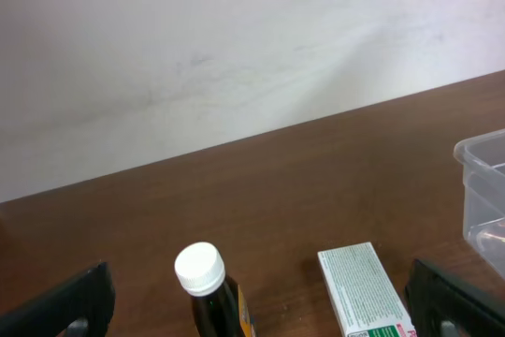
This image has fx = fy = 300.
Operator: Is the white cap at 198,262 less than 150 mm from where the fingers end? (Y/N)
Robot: Y
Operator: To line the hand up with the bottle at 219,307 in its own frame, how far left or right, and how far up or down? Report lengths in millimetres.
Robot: left: 26 mm; down: 84 mm
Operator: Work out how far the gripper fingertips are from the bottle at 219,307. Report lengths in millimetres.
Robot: 104 mm
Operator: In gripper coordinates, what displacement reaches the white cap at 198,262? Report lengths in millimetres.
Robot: left: 36 mm; down: 52 mm; forward: 62 mm
